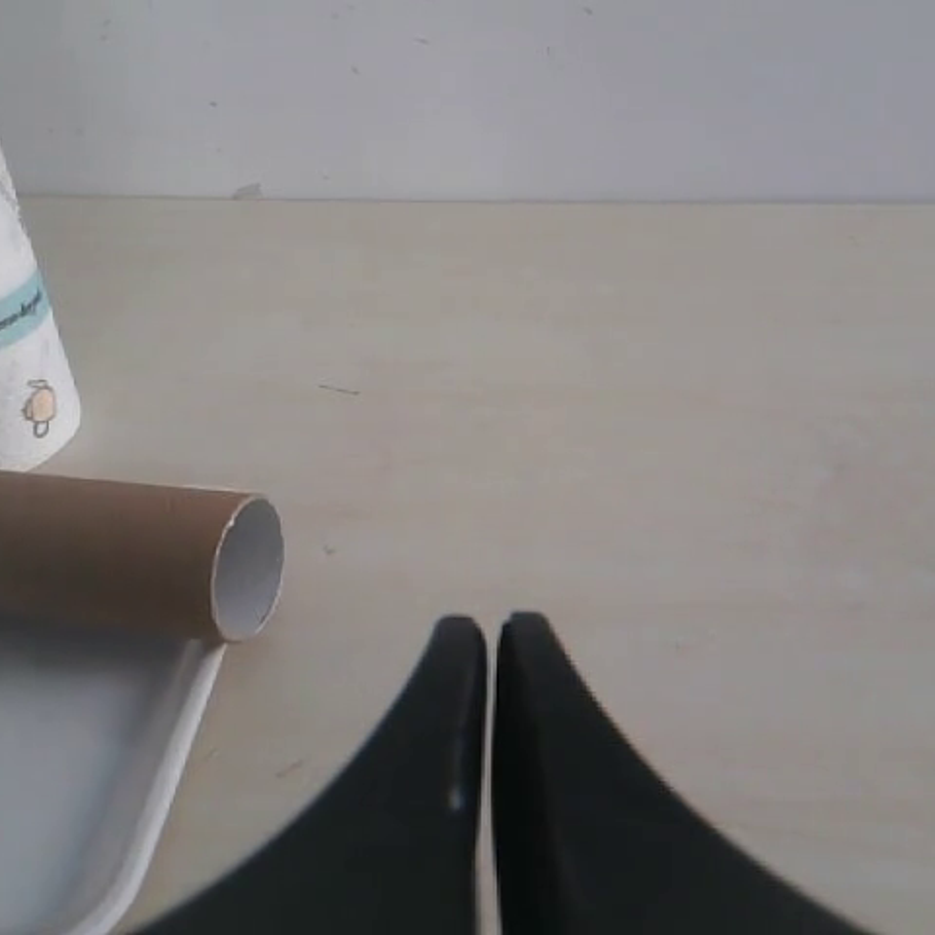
After flipping this image so top swaps with bottom, is the cardboard tube on the right or left?

left

Suppose a robot must pull the tray at (37, 741), not push it, so it lines up with the image centre. Which side of the tray at (37, 741) should the gripper hold, right or left?

right

Hit the cardboard tube sideways toward the farthest side edge of the frame. Which way is that, left or right?

right

